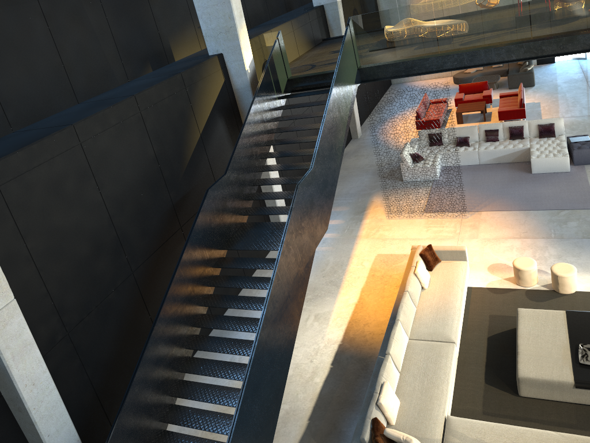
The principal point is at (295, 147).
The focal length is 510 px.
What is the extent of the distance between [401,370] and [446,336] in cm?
95

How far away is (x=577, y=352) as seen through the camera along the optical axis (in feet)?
22.9

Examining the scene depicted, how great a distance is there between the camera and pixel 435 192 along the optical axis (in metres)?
11.9

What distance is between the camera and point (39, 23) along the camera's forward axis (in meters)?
8.50

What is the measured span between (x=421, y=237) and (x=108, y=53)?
767 centimetres

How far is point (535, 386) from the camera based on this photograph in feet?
22.4

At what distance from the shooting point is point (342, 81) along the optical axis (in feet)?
33.5

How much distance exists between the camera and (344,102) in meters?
10.2

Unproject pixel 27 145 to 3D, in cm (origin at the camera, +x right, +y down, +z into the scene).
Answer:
(-356, -3, 673)

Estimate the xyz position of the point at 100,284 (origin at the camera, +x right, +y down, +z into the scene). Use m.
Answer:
(-2.92, 2.05, 7.59)

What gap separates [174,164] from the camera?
9334mm

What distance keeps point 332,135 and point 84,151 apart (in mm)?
4299

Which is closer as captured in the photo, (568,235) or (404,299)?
(404,299)

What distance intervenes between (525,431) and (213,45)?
883 cm

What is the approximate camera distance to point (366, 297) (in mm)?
9837

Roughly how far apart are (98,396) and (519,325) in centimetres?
638

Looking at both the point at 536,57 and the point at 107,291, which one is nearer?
the point at 107,291

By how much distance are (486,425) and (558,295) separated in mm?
3296

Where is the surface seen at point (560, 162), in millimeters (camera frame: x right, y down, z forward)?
(6532, 364, 12447)

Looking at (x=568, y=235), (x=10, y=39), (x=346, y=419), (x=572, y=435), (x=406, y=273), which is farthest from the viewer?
(x=568, y=235)

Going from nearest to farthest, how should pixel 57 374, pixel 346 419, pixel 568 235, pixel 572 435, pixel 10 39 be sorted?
pixel 572 435 → pixel 57 374 → pixel 346 419 → pixel 10 39 → pixel 568 235

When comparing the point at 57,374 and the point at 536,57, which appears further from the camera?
the point at 536,57

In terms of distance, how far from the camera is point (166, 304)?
24.8 ft
